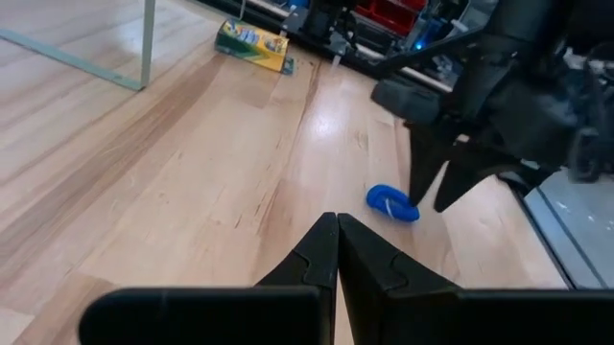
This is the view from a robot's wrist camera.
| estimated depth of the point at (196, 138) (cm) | 28.8 |
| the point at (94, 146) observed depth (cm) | 23.8 |
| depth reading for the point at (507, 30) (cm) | 22.8 |
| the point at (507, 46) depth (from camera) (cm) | 22.8 |
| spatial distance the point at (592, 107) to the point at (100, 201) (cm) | 33.0 |
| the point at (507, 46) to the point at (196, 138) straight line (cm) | 26.7 |
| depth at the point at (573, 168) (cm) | 20.8 |
